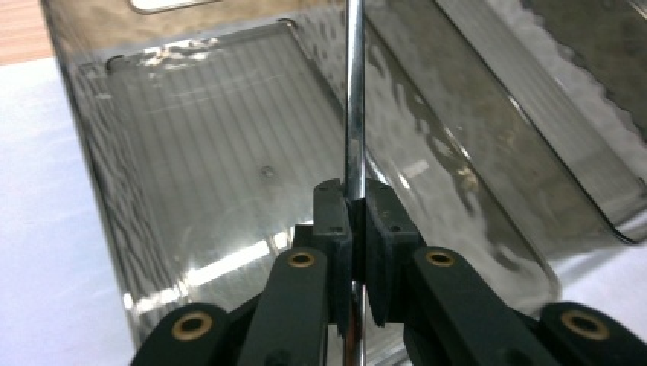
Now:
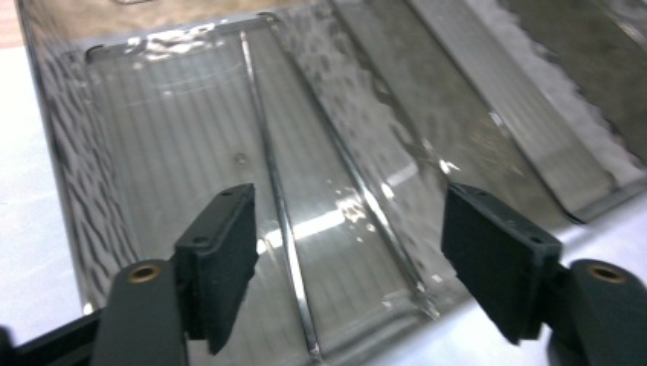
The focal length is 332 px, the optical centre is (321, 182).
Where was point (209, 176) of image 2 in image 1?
[237, 190]
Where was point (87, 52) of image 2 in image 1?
[107, 63]
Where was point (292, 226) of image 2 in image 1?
hidden
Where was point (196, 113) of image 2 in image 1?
[220, 125]
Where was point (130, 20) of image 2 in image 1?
[150, 29]
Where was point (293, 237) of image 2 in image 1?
hidden
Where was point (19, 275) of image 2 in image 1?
[50, 297]
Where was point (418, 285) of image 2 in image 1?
hidden
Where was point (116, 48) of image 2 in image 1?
[136, 57]
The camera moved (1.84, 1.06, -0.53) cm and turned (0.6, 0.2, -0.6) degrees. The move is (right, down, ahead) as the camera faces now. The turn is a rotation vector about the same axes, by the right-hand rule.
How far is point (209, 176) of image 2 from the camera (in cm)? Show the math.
In image 1: (237, 190)
Lens distortion: small
With the camera's turn undone = (237, 190) rotated by (-0.6, -0.2, 0.6) degrees = (236, 193)
Shift in x = 236 - 209 = 27 px
Pixels from centre = 236 - 321 = -85 px
Depth = (focal length * move right - pixels from centre * move ahead) / shift = (332 * 1.84 - (-85) * (-0.53)) / 27 = (610.88 - 45.05) / 27 = 565.83 / 27 = 21.0 cm
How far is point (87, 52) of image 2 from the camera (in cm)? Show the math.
In image 1: (107, 63)
Lens distortion: small
With the camera's turn undone = (107, 63) rotated by (-0.6, -0.2, 0.6) degrees = (107, 64)
Shift in x = 107 - 87 = 20 px
Pixels from centre = 107 - 321 = -214 px
Depth = (focal length * move right - pixels from centre * move ahead) / shift = (332 * 1.84 - (-214) * (-0.53)) / 20 = (610.88 - 113.42) / 20 = 497.46 / 20 = 24.9 cm
